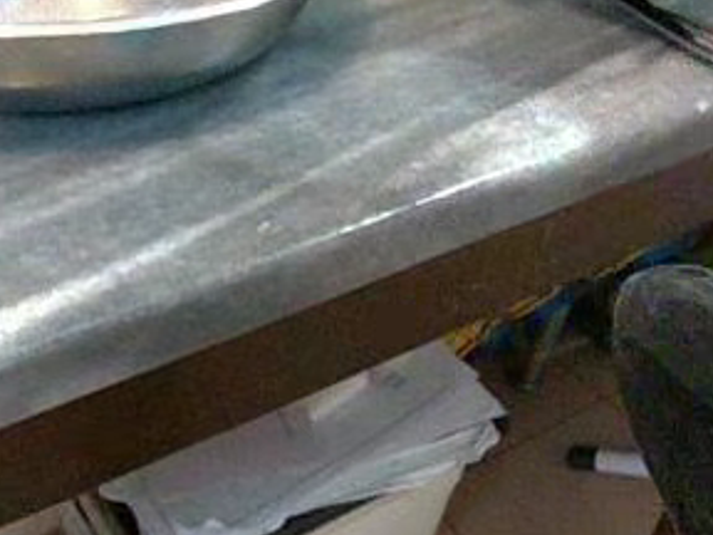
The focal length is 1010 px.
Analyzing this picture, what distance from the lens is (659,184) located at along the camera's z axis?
0.25 metres

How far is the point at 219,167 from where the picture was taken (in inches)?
8.07

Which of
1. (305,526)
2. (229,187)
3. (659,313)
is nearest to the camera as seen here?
(659,313)

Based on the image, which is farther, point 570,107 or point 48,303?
point 570,107

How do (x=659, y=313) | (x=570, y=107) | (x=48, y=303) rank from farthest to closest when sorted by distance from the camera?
(x=570, y=107)
(x=48, y=303)
(x=659, y=313)

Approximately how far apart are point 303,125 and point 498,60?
0.195ft

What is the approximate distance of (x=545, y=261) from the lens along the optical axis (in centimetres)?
24.5

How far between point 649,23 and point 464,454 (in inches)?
22.58

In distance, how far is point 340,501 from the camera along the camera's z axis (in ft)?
2.42

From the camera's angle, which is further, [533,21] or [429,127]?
[533,21]

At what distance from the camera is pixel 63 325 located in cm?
16.6

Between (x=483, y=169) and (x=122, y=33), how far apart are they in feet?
0.27

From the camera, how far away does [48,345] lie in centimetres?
16.4

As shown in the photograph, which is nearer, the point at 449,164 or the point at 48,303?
the point at 48,303

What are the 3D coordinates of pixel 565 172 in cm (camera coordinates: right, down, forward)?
(4.5, -2.1, 22.8)

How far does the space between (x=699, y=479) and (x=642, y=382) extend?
0.01m

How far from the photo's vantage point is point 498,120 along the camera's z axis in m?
0.23

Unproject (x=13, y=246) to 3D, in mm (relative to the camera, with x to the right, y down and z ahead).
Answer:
(-63, -4, 177)

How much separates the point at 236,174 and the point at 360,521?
61.2 centimetres

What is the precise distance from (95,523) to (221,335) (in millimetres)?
563

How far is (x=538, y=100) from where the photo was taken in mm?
240

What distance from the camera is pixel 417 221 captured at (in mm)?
207

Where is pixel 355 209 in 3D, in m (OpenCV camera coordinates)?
(-0.001, -0.012, 0.201)
